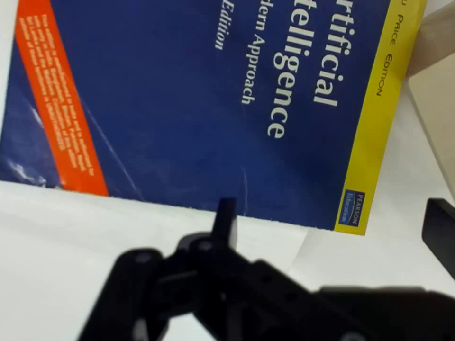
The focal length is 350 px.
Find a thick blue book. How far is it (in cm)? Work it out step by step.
Pixel: (188, 102)
Endpoints: (11, 60), (392, 117)
Size in the image = √((392 − 11)² + (117 − 60)²) = 385 px
Actual size ≈ 24.1 cm
Distance from the camera = focal length × actual size ÷ size in the image = 350 × 24.1 ÷ 385 = 21.9 cm
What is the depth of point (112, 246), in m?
0.247
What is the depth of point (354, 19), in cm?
22.7
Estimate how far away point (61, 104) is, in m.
0.208
